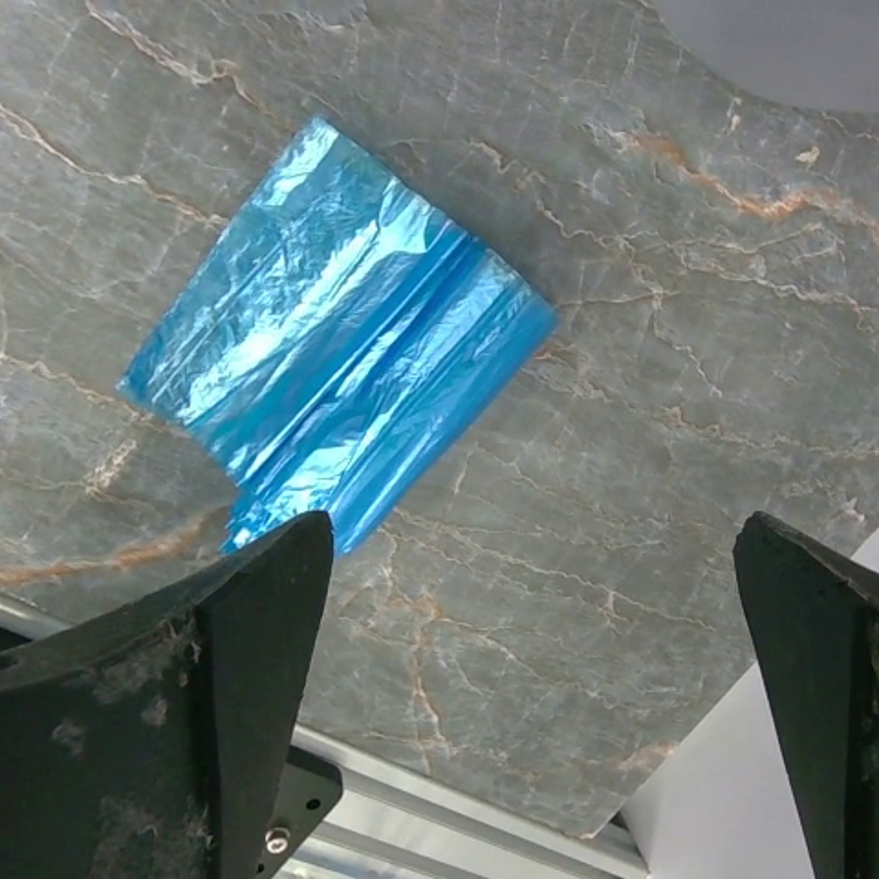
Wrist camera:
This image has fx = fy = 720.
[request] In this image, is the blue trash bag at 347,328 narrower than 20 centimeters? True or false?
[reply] true
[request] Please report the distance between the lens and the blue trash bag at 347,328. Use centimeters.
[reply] Depth: 23.8 centimeters.
